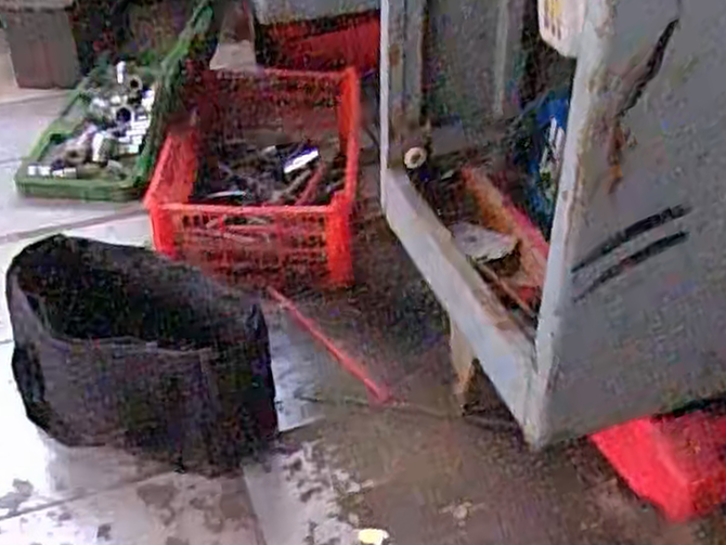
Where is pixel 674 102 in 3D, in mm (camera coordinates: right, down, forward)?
(215, -118, 603)

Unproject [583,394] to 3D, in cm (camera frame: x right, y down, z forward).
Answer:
(19.3, 10.6, 78.3)

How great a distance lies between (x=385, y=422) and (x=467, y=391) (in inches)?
4.18

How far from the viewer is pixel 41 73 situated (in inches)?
70.05

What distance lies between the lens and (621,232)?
0.672 metres

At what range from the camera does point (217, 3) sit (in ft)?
4.988

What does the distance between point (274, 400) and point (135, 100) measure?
754mm

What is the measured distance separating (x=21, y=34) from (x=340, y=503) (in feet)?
4.110

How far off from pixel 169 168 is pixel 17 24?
619 millimetres

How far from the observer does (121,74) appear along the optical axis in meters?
1.619

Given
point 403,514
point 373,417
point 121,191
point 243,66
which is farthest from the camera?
point 243,66

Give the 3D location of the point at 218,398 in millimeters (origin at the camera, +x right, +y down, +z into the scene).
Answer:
(-171, 147, 1038)

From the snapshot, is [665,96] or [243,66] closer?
[665,96]

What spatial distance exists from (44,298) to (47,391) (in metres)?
0.105

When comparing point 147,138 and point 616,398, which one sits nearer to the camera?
point 616,398

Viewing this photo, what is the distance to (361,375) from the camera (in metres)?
1.137

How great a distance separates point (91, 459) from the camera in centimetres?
99.2

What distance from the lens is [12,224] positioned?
1333 millimetres

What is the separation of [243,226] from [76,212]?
317 mm

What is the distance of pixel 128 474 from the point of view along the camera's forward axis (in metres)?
0.988

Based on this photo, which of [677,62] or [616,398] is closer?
[677,62]

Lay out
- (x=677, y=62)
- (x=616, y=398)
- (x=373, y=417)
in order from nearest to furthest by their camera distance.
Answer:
(x=677, y=62), (x=616, y=398), (x=373, y=417)

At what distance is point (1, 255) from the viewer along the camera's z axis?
4.142 ft
